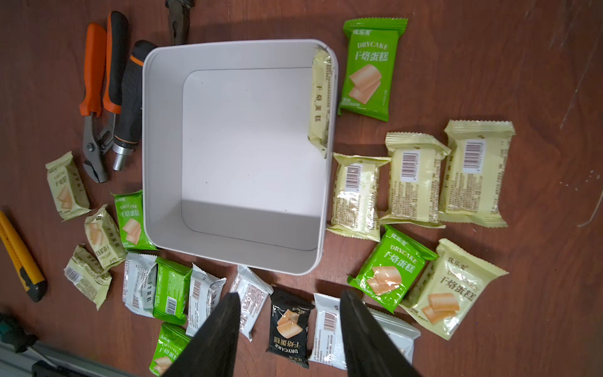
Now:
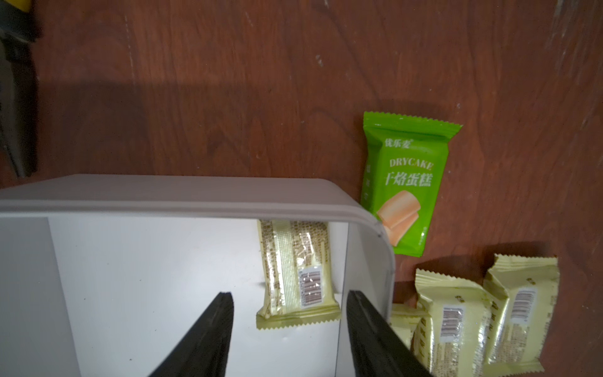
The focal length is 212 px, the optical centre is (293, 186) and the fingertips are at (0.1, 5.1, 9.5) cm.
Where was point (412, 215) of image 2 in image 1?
[376, 82]
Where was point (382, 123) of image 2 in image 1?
[354, 23]
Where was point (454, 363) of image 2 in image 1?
[414, 200]
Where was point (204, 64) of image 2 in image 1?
[261, 8]
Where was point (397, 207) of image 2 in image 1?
[365, 76]
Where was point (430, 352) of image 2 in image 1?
[393, 188]
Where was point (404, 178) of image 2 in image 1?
[368, 55]
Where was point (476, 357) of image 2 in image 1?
[432, 195]
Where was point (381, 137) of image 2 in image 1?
[351, 29]
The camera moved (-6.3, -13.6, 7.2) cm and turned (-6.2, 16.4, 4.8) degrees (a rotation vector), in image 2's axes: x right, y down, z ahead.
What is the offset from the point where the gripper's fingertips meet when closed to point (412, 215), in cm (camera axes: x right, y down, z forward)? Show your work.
In image 1: (376, 82)
Lens distortion: small, but non-square pixels can throw off triangulation
Depth: about 13.2 cm
Right of the camera = (x - centre x) * depth / focal length = (412 - 293) * 13.2 / 212 = 7.4 cm
Down from the camera = (y - centre y) * depth / focal length = (215 - 186) * 13.2 / 212 = 1.8 cm
Offset = (right, down, depth) - fingertips = (7.4, 1.8, 13.2) - (0.1, 5.1, 9.5) = (7.3, -3.3, 3.7) cm
If I closed now, would that point be between the fingertips? no
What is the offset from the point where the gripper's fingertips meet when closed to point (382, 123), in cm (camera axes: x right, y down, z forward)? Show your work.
In image 1: (354, 23)
Lens distortion: small, but non-square pixels can throw off triangulation
Depth: about 12.4 cm
Right of the camera: about 5.2 cm
Down from the camera: about -3.4 cm
Offset = (right, down, depth) - fingertips = (5.2, -3.4, 12.4) - (0.1, 5.1, 9.5) = (5.1, -8.5, 2.9) cm
If I closed now, would that point be between the fingertips? no
